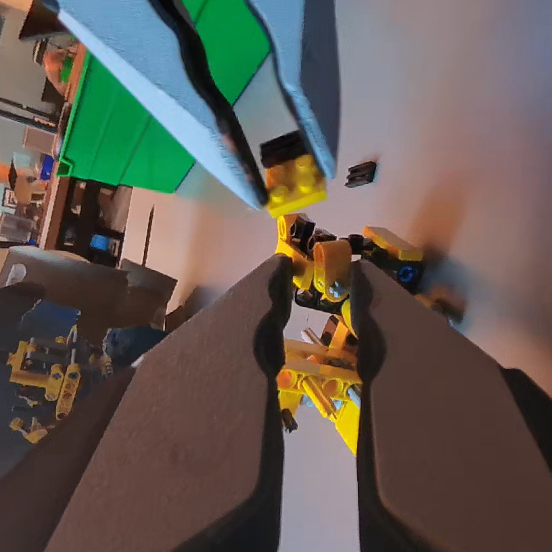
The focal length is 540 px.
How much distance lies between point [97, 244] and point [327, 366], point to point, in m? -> 2.392 metres
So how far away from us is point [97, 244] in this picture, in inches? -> 95.4 inches
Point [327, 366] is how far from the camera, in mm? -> 159 millimetres
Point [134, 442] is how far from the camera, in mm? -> 81 millimetres
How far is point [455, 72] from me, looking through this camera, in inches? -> 7.1 inches
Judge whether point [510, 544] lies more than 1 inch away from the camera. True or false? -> true
